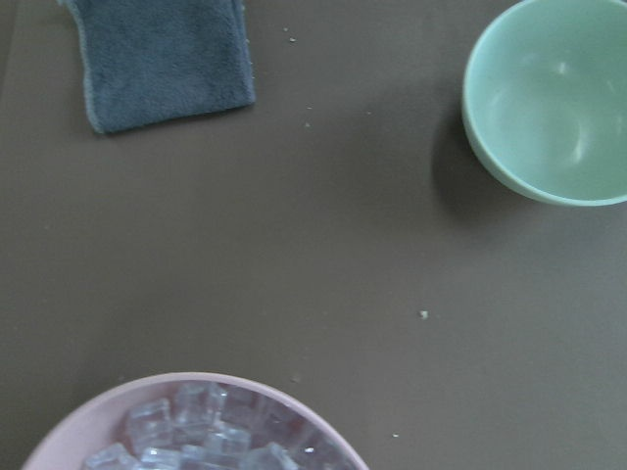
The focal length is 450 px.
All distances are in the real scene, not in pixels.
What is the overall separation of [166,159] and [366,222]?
0.517ft

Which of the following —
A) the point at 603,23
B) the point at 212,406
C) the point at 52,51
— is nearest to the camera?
the point at 212,406

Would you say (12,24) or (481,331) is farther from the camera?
(12,24)

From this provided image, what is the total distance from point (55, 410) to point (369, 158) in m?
0.288

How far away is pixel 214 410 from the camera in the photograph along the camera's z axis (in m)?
0.251

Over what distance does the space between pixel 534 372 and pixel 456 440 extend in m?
0.069

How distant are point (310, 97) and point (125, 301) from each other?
0.662ft

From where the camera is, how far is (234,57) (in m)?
0.335

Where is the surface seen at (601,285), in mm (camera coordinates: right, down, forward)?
(194, 35, 307)

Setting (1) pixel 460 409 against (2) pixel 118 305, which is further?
(2) pixel 118 305

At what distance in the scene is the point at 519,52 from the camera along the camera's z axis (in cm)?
30.0

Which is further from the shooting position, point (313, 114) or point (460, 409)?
point (313, 114)

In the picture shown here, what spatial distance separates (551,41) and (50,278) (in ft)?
1.271

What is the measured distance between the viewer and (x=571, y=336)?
0.996 ft

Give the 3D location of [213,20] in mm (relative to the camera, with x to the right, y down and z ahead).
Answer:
(-77, -162, 342)

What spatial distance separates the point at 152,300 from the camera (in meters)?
0.327

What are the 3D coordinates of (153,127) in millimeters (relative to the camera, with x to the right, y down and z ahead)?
(-123, -80, 345)

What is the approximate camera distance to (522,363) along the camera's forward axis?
0.304m

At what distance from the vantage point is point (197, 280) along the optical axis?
327 mm

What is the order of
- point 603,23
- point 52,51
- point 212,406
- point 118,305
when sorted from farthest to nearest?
1. point 52,51
2. point 118,305
3. point 603,23
4. point 212,406

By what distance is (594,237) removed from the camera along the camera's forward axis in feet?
1.021

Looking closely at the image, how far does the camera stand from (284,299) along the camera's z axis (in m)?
0.321

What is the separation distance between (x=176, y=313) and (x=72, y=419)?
4.33 inches
